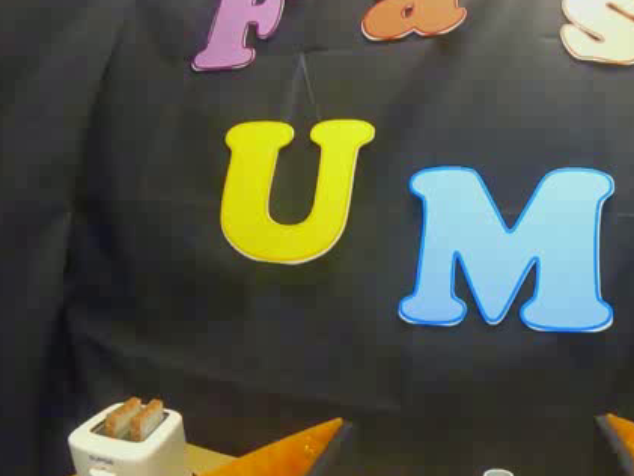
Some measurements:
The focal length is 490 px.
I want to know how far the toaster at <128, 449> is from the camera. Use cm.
about 55.2 cm
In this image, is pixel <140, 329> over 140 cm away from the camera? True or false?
false
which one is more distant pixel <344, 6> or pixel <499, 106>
pixel <344, 6>
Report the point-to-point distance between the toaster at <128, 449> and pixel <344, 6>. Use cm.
about 98.6 cm
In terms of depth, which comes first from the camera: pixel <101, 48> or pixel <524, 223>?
pixel <524, 223>
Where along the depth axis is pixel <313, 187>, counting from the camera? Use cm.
about 89.8 cm
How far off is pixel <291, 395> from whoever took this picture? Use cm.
about 85.7 cm
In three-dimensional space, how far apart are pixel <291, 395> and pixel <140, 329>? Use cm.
about 38.5 cm
